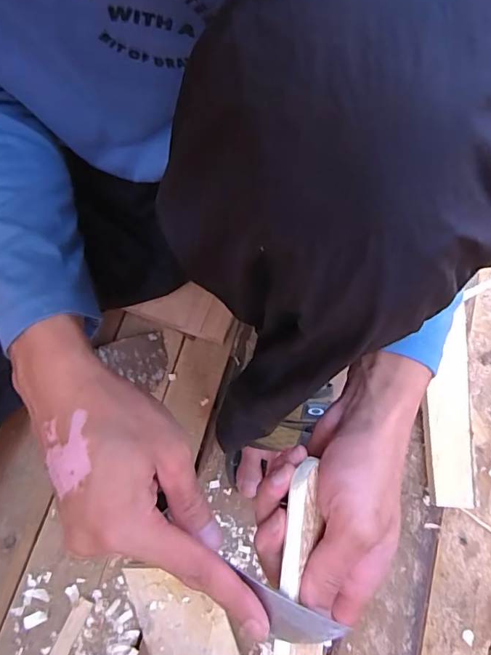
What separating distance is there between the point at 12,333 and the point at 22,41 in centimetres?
16.4

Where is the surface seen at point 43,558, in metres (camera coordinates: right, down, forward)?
(-0.232, 0.264, 0.532)

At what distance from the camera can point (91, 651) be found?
1.678 ft

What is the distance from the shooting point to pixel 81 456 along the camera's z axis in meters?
0.237

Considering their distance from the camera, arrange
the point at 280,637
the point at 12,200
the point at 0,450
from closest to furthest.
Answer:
the point at 280,637, the point at 12,200, the point at 0,450

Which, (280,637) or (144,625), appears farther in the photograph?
(144,625)

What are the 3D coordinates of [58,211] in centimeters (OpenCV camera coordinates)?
(-12.8, -8.0, 30.8)

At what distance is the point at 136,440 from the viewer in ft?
0.797

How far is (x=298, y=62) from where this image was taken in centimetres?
12.3

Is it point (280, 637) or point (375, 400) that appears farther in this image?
point (375, 400)

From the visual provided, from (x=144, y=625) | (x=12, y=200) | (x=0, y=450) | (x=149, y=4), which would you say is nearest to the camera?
(x=149, y=4)

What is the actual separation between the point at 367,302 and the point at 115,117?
0.802ft

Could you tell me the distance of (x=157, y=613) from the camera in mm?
499

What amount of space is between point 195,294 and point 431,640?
1.551ft

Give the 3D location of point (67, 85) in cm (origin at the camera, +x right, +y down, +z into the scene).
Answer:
(-11.3, -15.3, 28.0)

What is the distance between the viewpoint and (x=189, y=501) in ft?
0.863

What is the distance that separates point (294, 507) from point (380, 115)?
21.6 cm

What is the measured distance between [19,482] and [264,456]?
29.7cm

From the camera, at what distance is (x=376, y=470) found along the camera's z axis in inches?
10.06

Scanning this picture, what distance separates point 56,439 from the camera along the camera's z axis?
0.248 m

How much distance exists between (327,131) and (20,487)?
573 millimetres

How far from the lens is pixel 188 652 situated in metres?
0.491

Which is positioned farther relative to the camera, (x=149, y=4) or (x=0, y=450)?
(x=0, y=450)
